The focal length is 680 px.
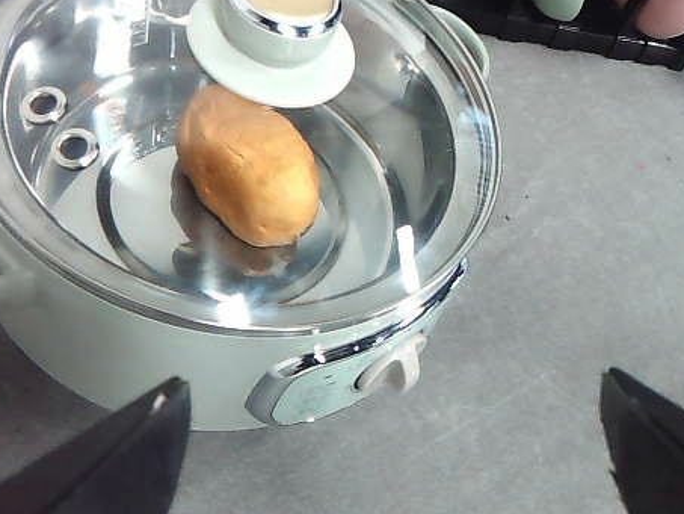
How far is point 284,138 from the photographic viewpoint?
0.35m

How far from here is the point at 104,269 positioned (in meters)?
0.26

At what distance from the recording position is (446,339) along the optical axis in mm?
441

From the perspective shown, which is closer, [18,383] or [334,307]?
[334,307]

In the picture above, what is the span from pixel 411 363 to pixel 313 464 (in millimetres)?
105

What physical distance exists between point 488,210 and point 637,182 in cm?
30.9

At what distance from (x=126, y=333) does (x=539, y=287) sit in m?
0.31

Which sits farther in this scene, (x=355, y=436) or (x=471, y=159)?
(x=355, y=436)

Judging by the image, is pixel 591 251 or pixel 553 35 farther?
pixel 553 35

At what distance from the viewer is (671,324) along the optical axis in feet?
1.63

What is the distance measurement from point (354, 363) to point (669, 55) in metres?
0.53

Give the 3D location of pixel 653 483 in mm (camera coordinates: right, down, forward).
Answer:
(47, 34, 102)

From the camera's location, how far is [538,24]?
1.975 ft

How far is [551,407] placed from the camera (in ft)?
1.43

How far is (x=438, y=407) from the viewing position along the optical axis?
41.6cm

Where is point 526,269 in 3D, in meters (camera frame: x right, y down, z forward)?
(0.133, 0.010, 0.487)

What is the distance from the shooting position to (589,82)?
616 millimetres

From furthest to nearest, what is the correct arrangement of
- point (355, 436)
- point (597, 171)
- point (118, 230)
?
point (597, 171) > point (355, 436) > point (118, 230)

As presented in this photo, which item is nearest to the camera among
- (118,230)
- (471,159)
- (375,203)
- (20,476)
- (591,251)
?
(20,476)

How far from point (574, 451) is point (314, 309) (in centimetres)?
23.7

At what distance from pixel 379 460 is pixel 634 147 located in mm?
374

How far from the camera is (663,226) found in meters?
0.55

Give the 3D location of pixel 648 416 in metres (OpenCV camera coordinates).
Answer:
(0.047, 0.025, 0.104)
